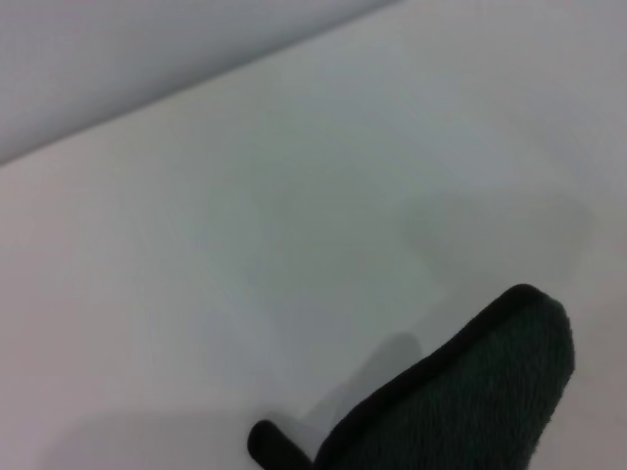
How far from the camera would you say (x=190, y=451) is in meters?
0.249

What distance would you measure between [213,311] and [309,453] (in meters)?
0.079

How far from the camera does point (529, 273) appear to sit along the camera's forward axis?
0.318 meters

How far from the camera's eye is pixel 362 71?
393mm

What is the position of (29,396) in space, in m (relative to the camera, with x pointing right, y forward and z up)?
(-0.117, 0.255, -0.067)

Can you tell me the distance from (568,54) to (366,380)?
0.965 ft

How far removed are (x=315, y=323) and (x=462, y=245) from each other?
9.5 cm

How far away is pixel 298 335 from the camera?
0.283 metres

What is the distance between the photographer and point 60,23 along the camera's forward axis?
296mm

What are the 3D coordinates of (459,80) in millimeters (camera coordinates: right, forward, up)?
(101, 399, 104)

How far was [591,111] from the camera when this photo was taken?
1.297ft

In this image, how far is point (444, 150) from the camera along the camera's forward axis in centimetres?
36.1

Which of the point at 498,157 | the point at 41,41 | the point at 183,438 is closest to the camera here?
the point at 183,438

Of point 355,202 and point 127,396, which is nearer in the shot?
point 127,396

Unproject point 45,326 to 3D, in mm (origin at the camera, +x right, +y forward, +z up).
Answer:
(-118, 273, -40)

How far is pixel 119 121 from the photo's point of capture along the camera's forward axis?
34.6 cm

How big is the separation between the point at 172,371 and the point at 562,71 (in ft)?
1.077

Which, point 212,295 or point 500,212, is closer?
point 212,295

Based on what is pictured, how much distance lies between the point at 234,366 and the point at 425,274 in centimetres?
10.9

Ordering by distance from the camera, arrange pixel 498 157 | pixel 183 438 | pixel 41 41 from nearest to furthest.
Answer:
pixel 183 438
pixel 41 41
pixel 498 157

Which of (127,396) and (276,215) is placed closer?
(127,396)

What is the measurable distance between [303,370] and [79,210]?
142 mm

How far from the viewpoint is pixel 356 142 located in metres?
0.357
